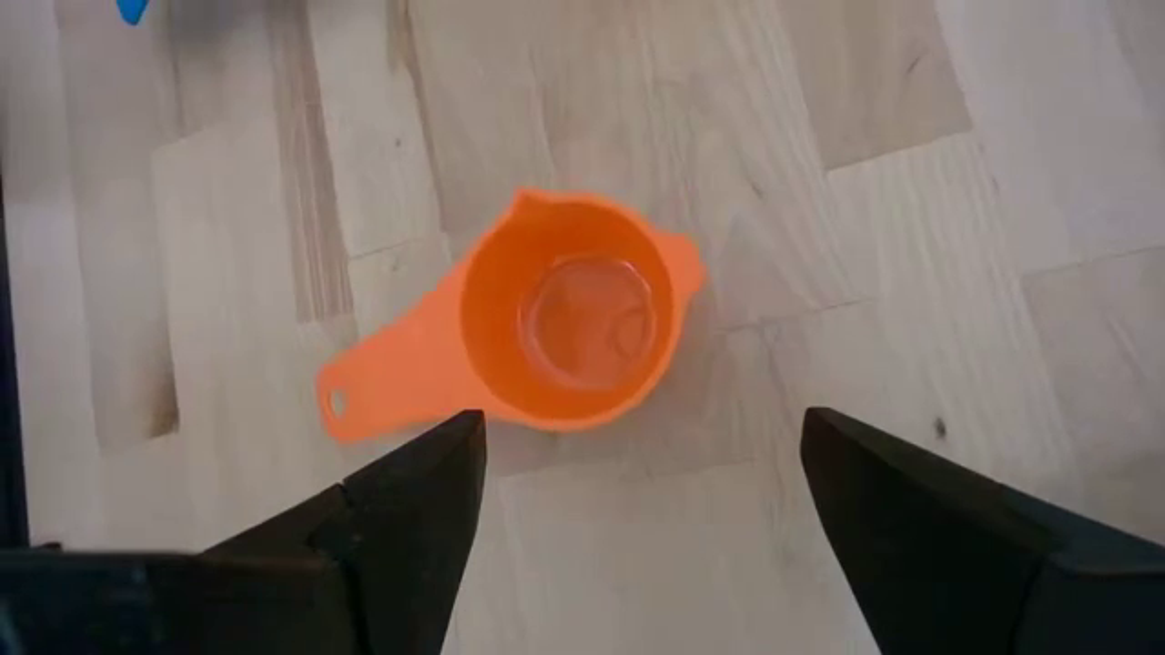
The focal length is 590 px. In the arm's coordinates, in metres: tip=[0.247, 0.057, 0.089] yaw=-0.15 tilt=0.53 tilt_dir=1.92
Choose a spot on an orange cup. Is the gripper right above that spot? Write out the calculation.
Orange cup: at (536, 342)
Spot straight below the gripper: (693, 412)
Offset right in the image ≈ -0.056 m
Offset up in the image ≈ 0.025 m
Image right, in the arm's axes = (cos(yaw), sin(yaw)) = (cos(-0.15), sin(-0.15)) = (0.989, -0.149)
Image up, in the arm's axes = (-sin(yaw), cos(yaw)) = (0.149, 0.989)
Move = offset right × image right + offset up × image up = -0.056 × (0.989, -0.149) + 0.025 × (0.149, 0.989) = (-0.052, 0.033) m
Goal = tip + move = (0.247, 0.057) + (-0.052, 0.033) = (0.195, 0.090) m
Distance to move = √((-0.052)² + 0.033²) = 0.062 m
Lined up (within 0.02 m)? 0.062 ≥ 0.02, so no
